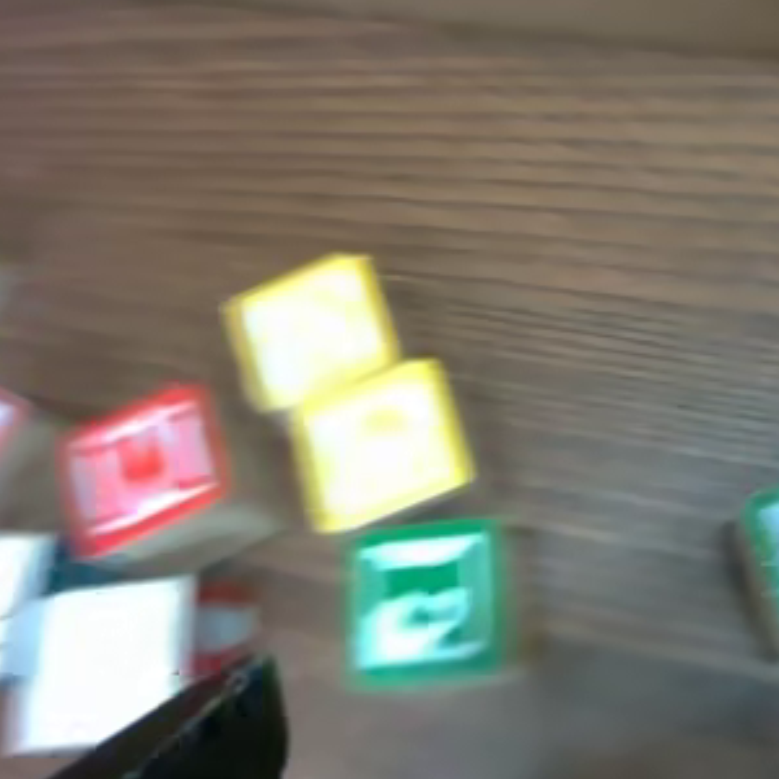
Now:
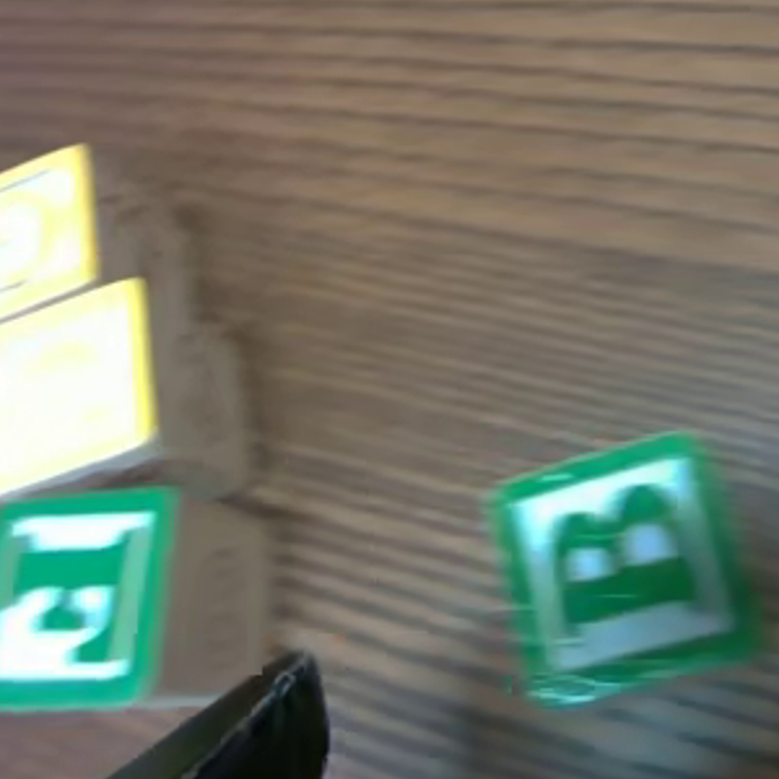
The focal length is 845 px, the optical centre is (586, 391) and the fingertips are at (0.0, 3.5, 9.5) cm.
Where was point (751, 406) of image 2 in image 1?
out of view
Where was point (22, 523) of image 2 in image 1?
[373, 549]
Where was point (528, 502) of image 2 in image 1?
[768, 509]
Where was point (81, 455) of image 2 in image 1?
[409, 496]
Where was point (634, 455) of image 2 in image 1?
out of view
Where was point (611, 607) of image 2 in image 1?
out of view
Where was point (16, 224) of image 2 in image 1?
[320, 319]
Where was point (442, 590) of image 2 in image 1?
[663, 583]
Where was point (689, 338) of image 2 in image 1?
out of view
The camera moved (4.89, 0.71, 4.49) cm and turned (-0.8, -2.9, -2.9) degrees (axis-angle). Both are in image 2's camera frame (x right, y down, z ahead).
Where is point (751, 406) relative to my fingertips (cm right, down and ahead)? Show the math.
Same point in image 1: out of view, so can't triangulate
Estimated depth ≈ 14.3 cm
Right of the camera = (x - centre x) * depth / focal length = (751 - 586) * 14.3 / 845 = 2.8 cm
Down from the camera = (y - centre y) * depth / focal length = (406 - 391) * 14.3 / 845 = 0.3 cm
Offset = (right, down, depth) - fingertips = (2.8, 0.3, 14.3) - (0.0, 3.5, 9.5) = (2.8, -3.2, 4.8) cm
If I closed now, would that point be between the fingertips? no
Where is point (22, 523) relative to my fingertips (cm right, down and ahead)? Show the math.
Same point in image 1: (373, 549)
Lens distortion: small
Without the rotation = (373, 549) rotated by (0.8, 2.9, 2.9) degrees = (411, 525)
Shift in x = 411 - 22 = 389 px
Pixels from centre = 411 - 586 = -175 px
Depth = (focal length * move right - pixels from centre * move ahead) / shift = (845 * 4.89 - (-175) * 4.49) / 389 = (4132.05 - (-785.75)) / 389 = 4917.8 / 389 = 12.6 cm
Right of the camera = (x - centre x) * depth / focal length = (22 - 586) * 12.6 / 845 = -8.4 cm
Down from the camera = (y - centre y) * depth / focal length = (523 - 391) * 12.6 / 845 = 2.0 cm
Offset = (right, down, depth) - fingertips = (-8.4, 2.0, 12.6) - (0.0, 3.5, 9.5) = (-8.4, -1.5, 3.1) cm
If I closed now, would that point be between the fingertips? no
